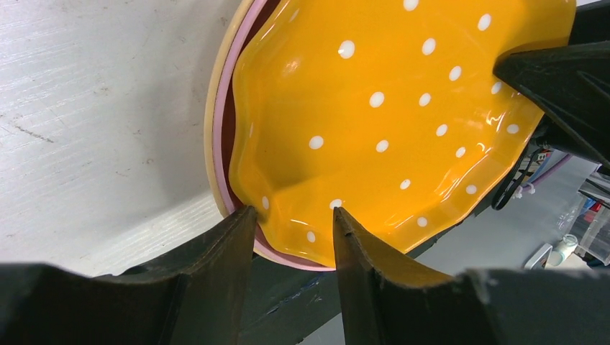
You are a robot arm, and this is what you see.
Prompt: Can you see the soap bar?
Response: no

Prompt: Does the pink-rimmed plate at (x=224, y=108) lie left or right of the jaws?
Response: Relative to the end effector, the pink-rimmed plate at (x=224, y=108) falls on the left.

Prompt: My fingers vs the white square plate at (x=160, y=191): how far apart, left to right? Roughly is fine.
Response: I don't see a white square plate.

